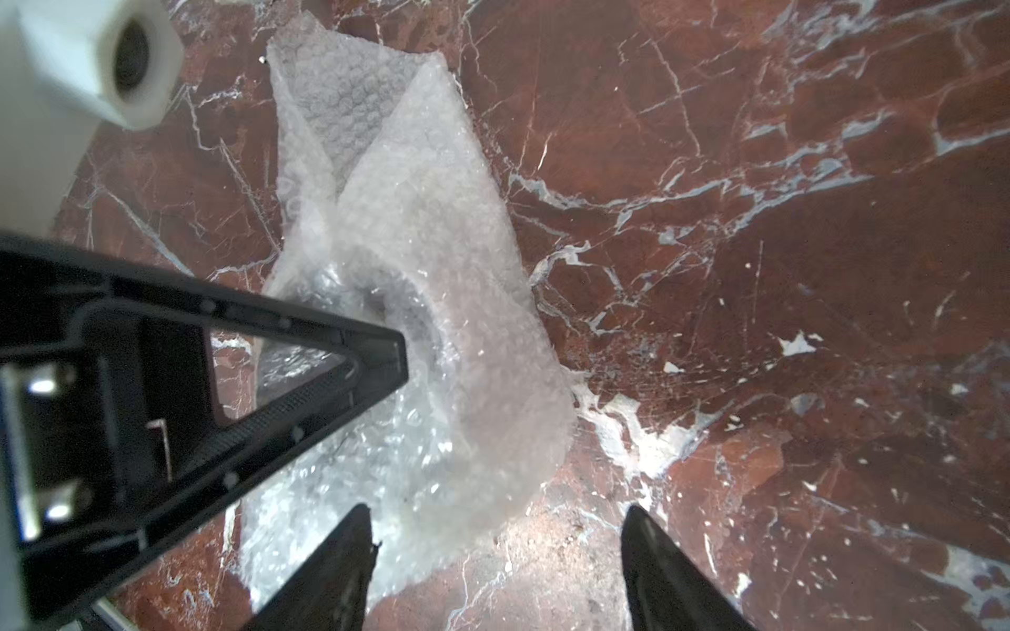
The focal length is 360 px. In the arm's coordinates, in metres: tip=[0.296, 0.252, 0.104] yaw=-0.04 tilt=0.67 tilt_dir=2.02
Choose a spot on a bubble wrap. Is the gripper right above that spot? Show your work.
Bubble wrap: pixel (401, 255)
Where the gripper would land: (552, 454)
Error right in the image ≈ -0.042 m
Error up in the image ≈ 0.075 m
Image right, in the arm's axes = (cos(yaw), sin(yaw)) = (cos(-0.04), sin(-0.04)) = (0.999, -0.040)
Image up, in the arm's axes = (-sin(yaw), cos(yaw)) = (0.040, 0.999)
Move = error right × image right + error up × image up = -0.042 × (0.999, -0.040) + 0.075 × (0.040, 0.999) = (-0.039, 0.077) m
New position = tip + move = (0.296, 0.252) + (-0.039, 0.077) = (0.257, 0.329) m
Length of the move = √((-0.039)² + 0.077²) = 0.086 m
Lined up (within 0.02 m)? 0.086 ≥ 0.02, so no
